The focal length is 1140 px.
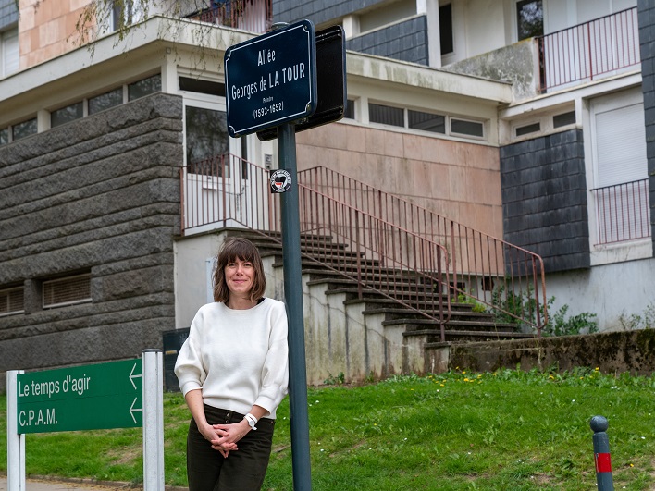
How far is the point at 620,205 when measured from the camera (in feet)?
60.4

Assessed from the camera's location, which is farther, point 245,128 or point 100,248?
point 100,248

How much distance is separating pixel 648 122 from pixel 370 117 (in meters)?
4.37

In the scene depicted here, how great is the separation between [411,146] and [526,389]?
8434 mm

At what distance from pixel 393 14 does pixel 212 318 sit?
17.8 meters

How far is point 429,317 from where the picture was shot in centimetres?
1476

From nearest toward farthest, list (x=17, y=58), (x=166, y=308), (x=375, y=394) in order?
(x=375, y=394)
(x=166, y=308)
(x=17, y=58)

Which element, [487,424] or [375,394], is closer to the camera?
[487,424]

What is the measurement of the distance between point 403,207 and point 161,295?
4.53m

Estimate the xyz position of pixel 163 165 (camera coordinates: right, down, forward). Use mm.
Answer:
(-2360, -1143, 16290)

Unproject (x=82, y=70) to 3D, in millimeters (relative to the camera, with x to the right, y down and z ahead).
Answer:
(-3776, -2698, 17480)

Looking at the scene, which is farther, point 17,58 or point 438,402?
point 17,58

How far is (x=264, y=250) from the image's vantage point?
52.6 feet

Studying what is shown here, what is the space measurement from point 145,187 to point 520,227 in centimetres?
688

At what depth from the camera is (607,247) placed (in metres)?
18.5

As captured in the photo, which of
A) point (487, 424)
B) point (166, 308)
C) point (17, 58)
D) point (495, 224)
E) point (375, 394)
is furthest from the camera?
point (17, 58)

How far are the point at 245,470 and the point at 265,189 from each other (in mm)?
12020

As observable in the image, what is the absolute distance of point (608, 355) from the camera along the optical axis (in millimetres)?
12492

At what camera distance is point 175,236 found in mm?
16276

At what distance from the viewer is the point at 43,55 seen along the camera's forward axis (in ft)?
84.5

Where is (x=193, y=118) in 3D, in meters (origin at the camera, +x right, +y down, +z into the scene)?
(-1.98, -1.88, 16.78)

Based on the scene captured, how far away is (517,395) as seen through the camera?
1069 centimetres

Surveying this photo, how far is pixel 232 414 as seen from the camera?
4914 mm
